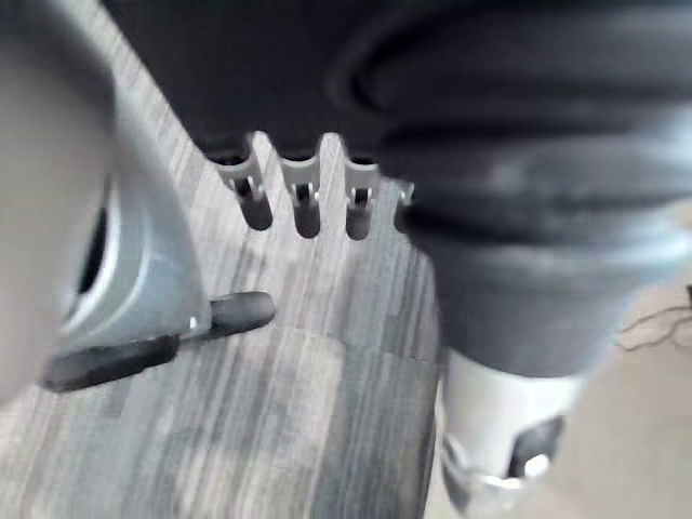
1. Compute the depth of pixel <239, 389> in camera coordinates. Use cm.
approximately 52.1 centimetres
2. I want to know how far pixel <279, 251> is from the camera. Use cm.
approximately 58.4 centimetres
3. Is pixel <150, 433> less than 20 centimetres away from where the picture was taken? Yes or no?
no
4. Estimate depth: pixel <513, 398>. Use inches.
approximately 2.5 inches
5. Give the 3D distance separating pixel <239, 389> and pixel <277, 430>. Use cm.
approximately 8.9 centimetres
